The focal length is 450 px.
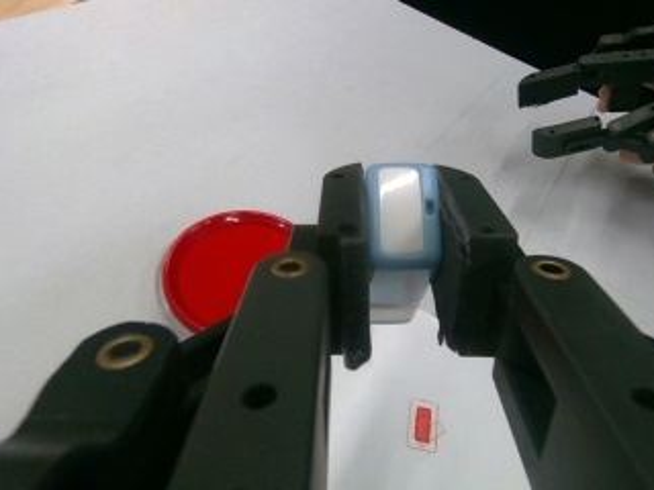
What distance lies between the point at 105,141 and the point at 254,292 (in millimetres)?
243

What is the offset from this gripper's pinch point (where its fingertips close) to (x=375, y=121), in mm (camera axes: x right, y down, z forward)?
(22, -89, 227)

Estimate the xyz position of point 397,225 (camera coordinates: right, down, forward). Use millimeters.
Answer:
(16, -4, 99)

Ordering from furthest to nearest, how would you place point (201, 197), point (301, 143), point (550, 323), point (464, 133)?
point (464, 133) > point (301, 143) > point (201, 197) > point (550, 323)

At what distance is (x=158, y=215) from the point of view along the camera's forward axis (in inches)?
9.68

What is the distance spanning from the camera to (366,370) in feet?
0.683

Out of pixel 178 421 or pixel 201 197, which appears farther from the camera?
pixel 201 197

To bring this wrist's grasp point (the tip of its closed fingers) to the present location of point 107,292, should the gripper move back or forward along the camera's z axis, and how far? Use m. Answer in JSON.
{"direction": "forward", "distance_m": 0.107}

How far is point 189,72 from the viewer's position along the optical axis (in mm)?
331

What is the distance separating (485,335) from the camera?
8.9 cm

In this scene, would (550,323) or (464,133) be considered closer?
(550,323)

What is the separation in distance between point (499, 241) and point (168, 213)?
0.205 m

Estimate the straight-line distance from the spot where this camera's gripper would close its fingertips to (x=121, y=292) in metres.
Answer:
0.156

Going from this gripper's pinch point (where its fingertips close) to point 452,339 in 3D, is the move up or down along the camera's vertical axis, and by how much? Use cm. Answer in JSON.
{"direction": "down", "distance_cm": 2.4}

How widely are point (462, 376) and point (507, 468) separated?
0.144 ft

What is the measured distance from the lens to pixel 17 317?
0.200 meters

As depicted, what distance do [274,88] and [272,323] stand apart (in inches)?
11.94

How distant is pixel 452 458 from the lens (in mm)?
189

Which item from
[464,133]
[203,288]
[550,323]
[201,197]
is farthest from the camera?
[464,133]

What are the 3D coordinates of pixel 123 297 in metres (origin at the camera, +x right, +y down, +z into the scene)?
(-0.094, 0.024, 0.214)

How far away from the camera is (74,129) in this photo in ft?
0.903

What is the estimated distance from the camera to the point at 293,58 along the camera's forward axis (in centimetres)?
37.0

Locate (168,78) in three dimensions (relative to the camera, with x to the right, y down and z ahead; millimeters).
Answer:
(-111, -118, 323)

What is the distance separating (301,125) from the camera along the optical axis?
0.316m

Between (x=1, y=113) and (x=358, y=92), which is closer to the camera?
(x=1, y=113)

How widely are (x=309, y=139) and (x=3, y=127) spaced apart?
176 millimetres

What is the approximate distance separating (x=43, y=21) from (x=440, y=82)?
0.310 meters
